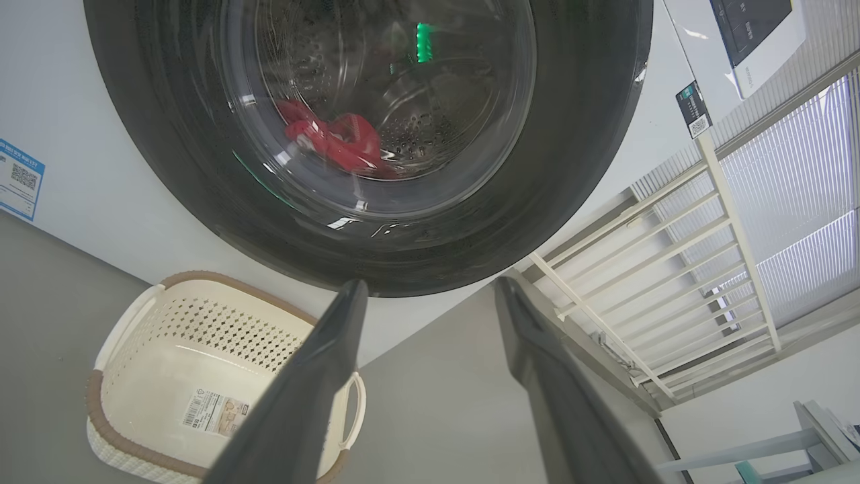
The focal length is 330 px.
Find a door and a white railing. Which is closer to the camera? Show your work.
Door: at (577, 167), depth ≈ 33.3 cm
White railing: at (701, 235), depth ≈ 148.9 cm
Comparison: 33.3 < 148.9
Closer to the camera: door
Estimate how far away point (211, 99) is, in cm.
31.4
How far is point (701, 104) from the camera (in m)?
0.350
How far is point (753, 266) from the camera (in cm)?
160.5
